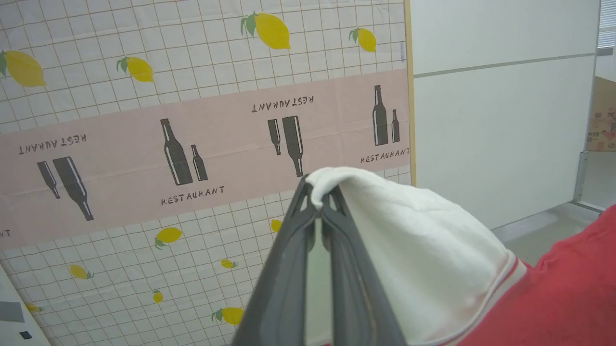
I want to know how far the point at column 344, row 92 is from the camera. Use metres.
That's 0.687 m.
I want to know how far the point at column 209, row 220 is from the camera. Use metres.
That's 0.698 m.
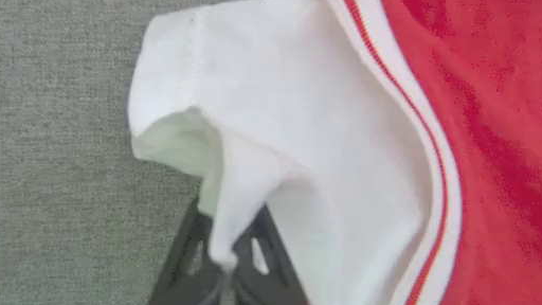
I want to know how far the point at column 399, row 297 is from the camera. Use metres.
That's 0.162 m.
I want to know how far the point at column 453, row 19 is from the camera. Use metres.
That's 0.180 m.
